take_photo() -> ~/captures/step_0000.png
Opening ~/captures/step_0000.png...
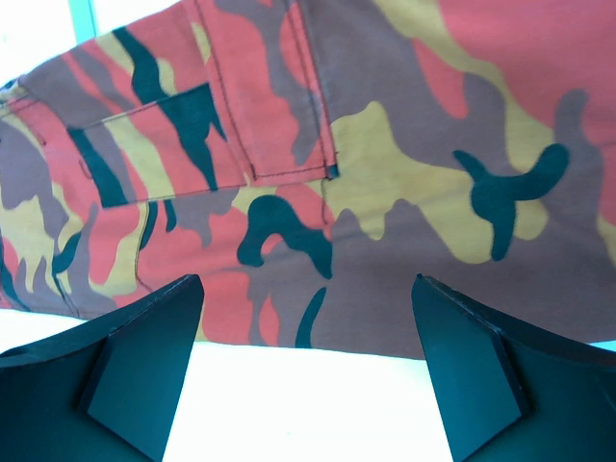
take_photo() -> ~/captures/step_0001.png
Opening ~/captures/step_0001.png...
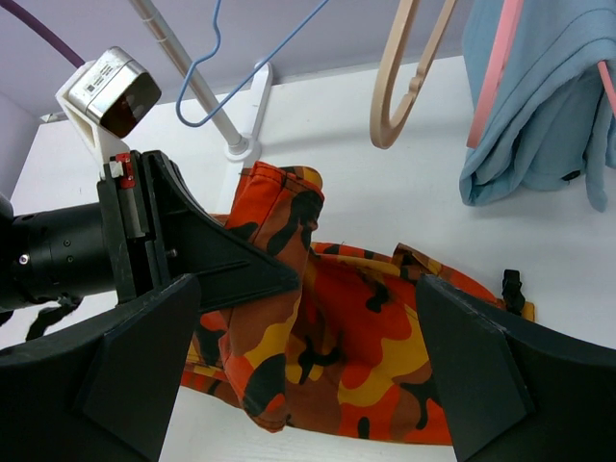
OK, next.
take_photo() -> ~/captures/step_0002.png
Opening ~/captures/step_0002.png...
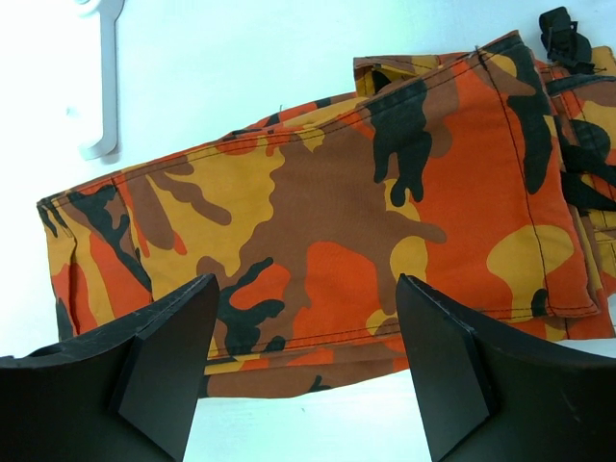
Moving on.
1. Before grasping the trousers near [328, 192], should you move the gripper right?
Yes.
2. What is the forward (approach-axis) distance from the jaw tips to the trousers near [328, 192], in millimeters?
137 mm.
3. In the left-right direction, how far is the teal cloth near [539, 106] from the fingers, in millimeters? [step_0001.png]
212 mm right.
